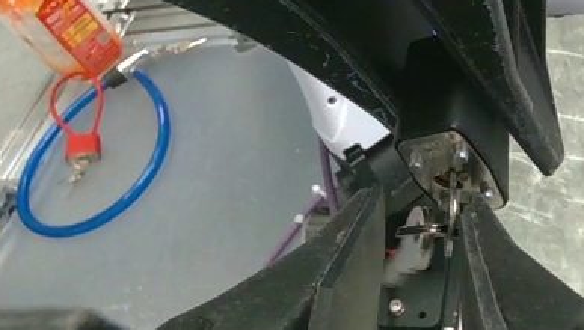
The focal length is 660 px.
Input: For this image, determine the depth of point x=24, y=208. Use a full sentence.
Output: The z-distance from the camera to point x=24, y=208 is 782 millimeters.
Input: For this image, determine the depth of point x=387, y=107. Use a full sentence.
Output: The z-distance from the camera to point x=387, y=107 is 154 millimeters.
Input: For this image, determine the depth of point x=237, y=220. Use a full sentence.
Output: The z-distance from the camera to point x=237, y=220 is 658 millimeters.
